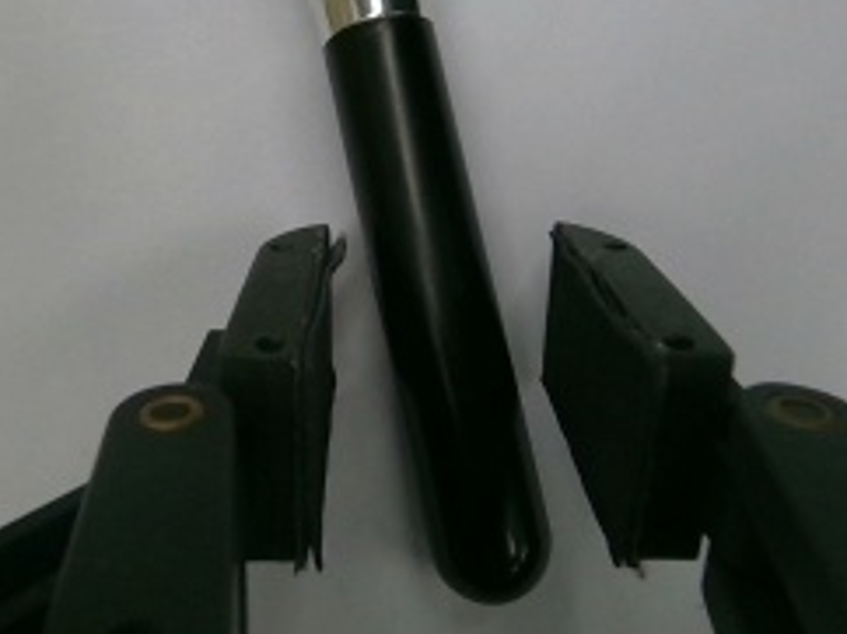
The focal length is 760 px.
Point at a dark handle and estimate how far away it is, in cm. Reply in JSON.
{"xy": [432, 285], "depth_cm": 8.7}
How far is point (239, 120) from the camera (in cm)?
11.8
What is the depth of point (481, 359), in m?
0.086
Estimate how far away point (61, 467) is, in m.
0.110
